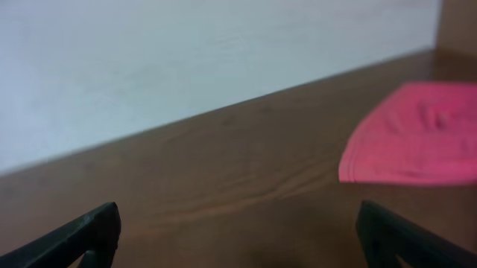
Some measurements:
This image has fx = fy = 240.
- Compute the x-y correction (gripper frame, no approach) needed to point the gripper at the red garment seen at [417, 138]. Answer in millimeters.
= 255 to the right, 76 down
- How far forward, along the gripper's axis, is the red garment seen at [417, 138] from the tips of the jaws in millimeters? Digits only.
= 235
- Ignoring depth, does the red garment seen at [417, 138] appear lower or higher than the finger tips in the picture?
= higher
